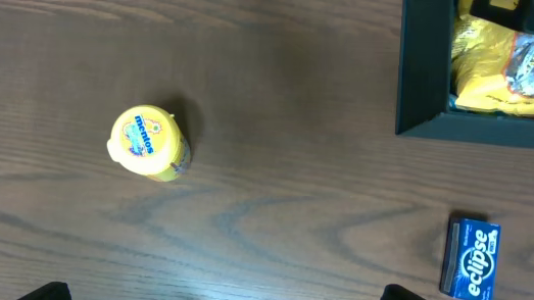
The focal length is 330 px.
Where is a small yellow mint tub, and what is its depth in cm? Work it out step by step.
Position in the image: (148, 146)
Edge pixels: (140, 173), (164, 110)
Span in the image = √((164 − 140)² + (173 − 110)²) = 67 px
Actual span ≈ 5.4 cm
Depth = focal length × actual span ÷ span in the image = 330 × 5.4 ÷ 67 = 26.6 cm
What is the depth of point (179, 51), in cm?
36.5
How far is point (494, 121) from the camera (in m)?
0.275
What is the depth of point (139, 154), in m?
0.261
